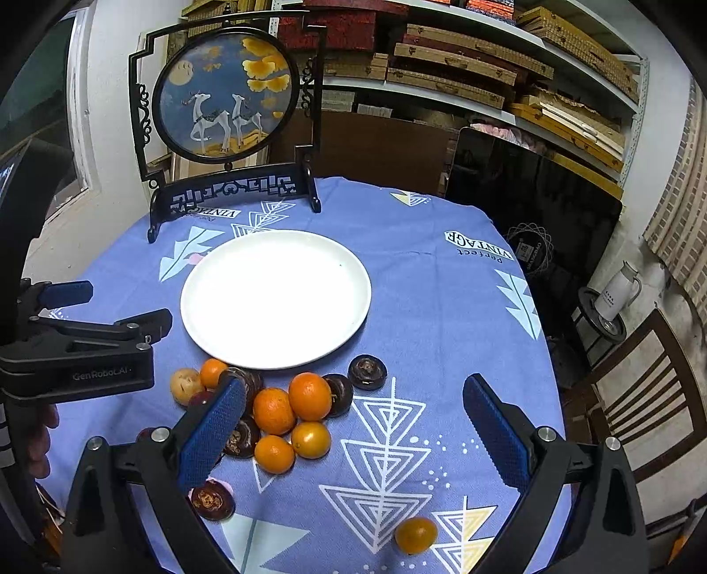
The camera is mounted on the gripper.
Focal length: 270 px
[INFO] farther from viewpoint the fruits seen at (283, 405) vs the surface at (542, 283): surface at (542, 283)
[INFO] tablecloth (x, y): (441, 309)
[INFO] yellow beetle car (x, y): Not in this picture
